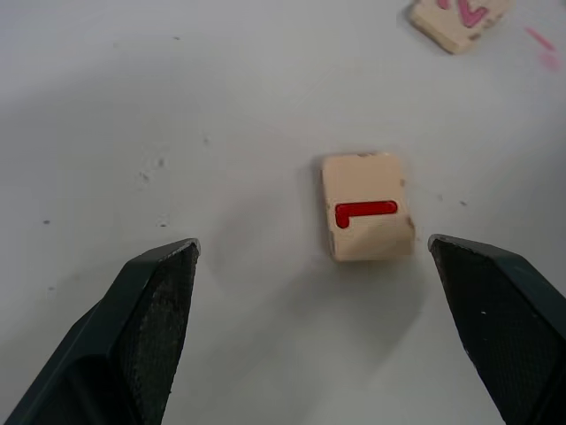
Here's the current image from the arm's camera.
| measured depth of point 450,289 | 9.1 cm |
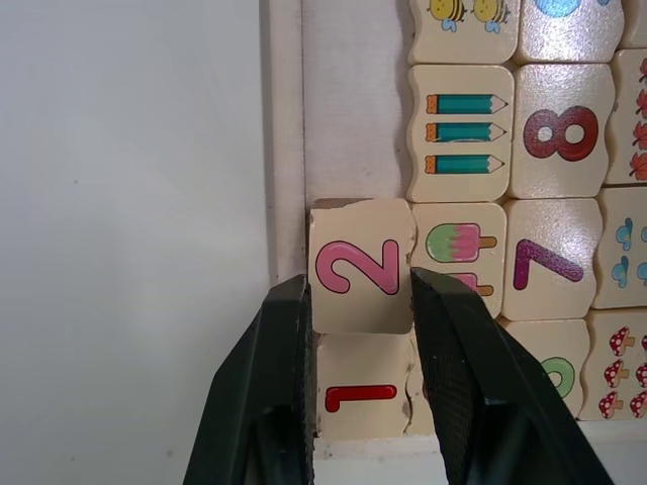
| measured depth of point 529,355 | 6.7 cm |
